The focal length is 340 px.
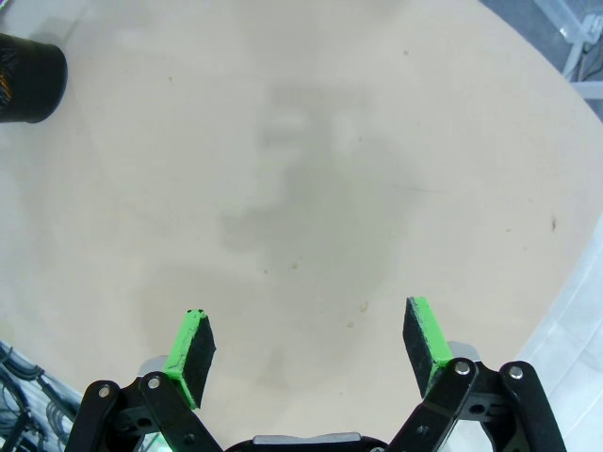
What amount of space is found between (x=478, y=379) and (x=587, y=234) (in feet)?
1.187

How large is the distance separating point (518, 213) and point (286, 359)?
275 millimetres

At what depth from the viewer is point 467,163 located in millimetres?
279

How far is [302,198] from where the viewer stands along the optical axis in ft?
0.928

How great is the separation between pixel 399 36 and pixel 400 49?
1.2 cm

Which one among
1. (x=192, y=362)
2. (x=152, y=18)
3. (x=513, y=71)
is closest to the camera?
(x=192, y=362)

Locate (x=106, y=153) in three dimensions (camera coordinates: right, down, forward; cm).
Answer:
(-17.4, -7.0, 26.4)

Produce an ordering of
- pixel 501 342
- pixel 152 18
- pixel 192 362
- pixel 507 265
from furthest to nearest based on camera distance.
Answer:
pixel 501 342, pixel 507 265, pixel 152 18, pixel 192 362

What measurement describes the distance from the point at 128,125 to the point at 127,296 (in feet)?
0.529

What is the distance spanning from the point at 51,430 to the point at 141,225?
0.653m

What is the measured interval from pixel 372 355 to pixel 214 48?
32.2 centimetres

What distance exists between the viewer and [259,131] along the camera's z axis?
266mm

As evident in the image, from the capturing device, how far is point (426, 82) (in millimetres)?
259

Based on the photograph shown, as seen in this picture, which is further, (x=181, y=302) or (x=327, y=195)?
(x=181, y=302)

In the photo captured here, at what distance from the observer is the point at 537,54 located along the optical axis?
0.818ft

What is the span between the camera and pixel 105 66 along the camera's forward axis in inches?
9.55

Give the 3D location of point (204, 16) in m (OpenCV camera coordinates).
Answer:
(-0.081, -0.180, 0.237)

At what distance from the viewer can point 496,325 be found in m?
0.328

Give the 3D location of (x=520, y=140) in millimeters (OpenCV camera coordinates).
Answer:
(210, -89, 274)

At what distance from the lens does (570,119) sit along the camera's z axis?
268 mm

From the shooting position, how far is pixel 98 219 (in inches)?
11.00

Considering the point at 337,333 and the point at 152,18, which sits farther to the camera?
the point at 337,333
